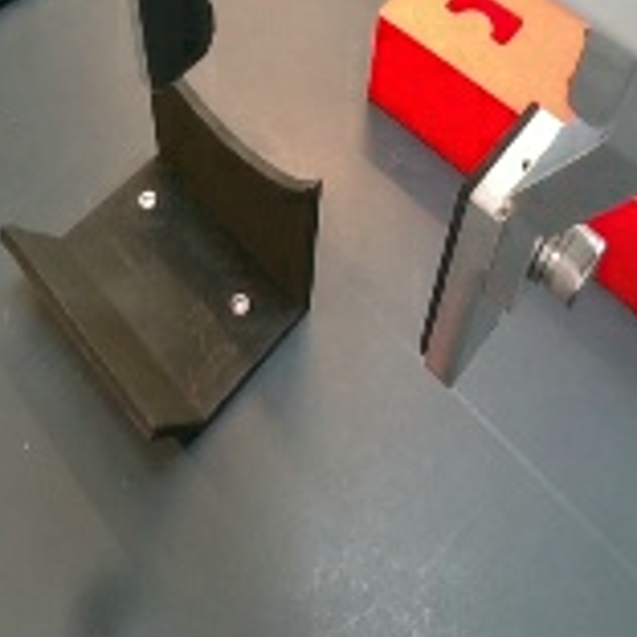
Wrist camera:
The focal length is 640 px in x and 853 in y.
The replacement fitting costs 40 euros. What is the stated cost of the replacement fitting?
The stated cost of the replacement fitting is 40 euros.

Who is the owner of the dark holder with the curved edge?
The photo does not show who owns the dark holder.

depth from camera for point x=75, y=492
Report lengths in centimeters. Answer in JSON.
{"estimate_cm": 29.1}

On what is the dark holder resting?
The dark holder is resting on a grey surface.

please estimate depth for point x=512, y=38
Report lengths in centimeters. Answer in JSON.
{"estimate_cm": 39.4}

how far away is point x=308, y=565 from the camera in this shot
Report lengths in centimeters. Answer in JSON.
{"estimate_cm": 28.6}

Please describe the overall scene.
A dark, angular holder with a curved upright side stands on a grey surface. Parts of a gripper enter the view from above and from the right, including a metal jaw. Part of a red object with a tan top is visible in the background.

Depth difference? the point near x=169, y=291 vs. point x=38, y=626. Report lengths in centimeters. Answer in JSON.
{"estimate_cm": 6.8}

